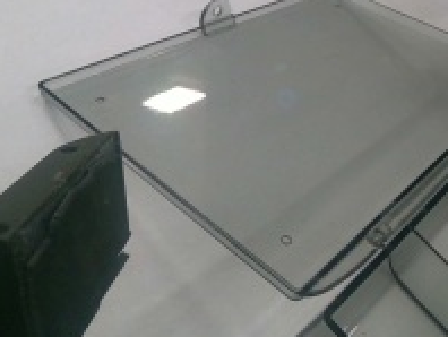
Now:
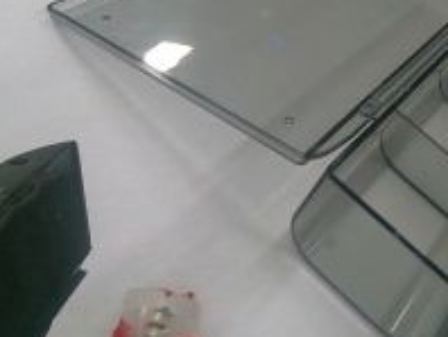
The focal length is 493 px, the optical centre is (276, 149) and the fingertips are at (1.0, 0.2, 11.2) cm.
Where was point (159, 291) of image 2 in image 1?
out of view
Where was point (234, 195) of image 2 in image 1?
[219, 313]
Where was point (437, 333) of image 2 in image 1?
out of view
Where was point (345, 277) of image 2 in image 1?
out of view
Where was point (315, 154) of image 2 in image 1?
[312, 291]
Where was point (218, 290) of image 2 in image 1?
out of view
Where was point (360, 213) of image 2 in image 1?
out of view
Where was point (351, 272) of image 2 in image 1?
out of view
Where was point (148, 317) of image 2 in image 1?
out of view
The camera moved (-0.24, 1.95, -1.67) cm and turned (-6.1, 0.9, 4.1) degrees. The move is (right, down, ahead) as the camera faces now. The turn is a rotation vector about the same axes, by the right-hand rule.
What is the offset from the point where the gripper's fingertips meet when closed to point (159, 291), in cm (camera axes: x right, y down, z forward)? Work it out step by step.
Match in image 1: out of view, so can't triangulate
Depth by eye ≈ 14.4 cm
Right of the camera = (x - centre x) * depth / focal length = (159 - 276) * 14.4 / 493 = -3.4 cm
Down from the camera = (y - centre y) * depth / focal length = (291 - 149) * 14.4 / 493 = 4.1 cm
From the fingertips = (right, down, depth) - fingertips = (-3.4, 4.1, 14.4) - (1.0, 0.2, 11.2) = (-4.4, 3.9, 3.2) cm
Would the fingertips close on that exact spot? no
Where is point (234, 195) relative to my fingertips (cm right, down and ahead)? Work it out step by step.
Match in image 1: (219, 313)
Lens distortion: small
With the camera's turn undone = (219, 313) rotated by (6.1, -0.9, -4.1) degrees = (223, 261)
Disparity in y = 261 - 195 = 66 px
Pixels from centre = 261 - 149 = 112 px
Depth = (focal length * move down - pixels from centre * move ahead) / disparity = (493 * 1.95 - 112 * (-1.67)) / 66 = (961.35 - (-187.04)) / 66 = 1148.39 / 66 = 17.4 cm
Right of the camera = (x - centre x) * depth / focal length = (234 - 276) * 17.4 / 493 = -1.5 cm
Down from the camera = (y - centre y) * depth / focal length = (195 - 149) * 17.4 / 493 = 1.6 cm
From the fingertips = (right, down, depth) - fingertips = (-1.5, 1.6, 17.4) - (1.0, 0.2, 11.2) = (-2.5, 1.4, 6.2) cm
Would the fingertips close on that exact spot? no
